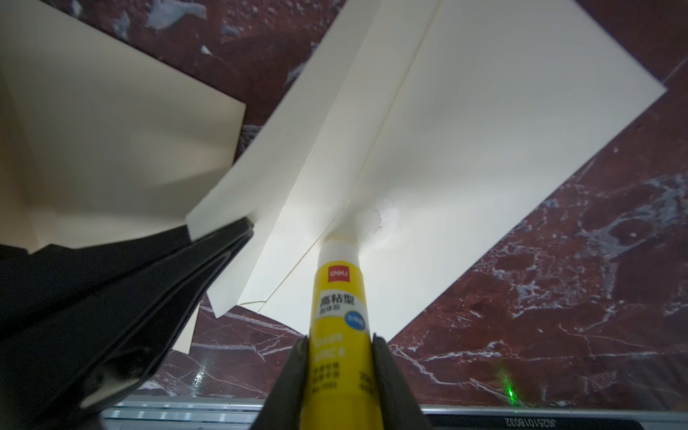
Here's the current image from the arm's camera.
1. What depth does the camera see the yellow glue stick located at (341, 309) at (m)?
Approximately 0.094 m
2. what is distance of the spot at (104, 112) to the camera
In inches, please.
Approximately 4.6 in
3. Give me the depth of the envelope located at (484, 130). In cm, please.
Approximately 10.9 cm
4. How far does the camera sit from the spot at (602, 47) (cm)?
Approximately 9.2 cm
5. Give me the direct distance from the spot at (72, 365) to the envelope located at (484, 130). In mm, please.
Approximately 162 mm
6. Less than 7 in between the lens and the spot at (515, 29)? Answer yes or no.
Yes
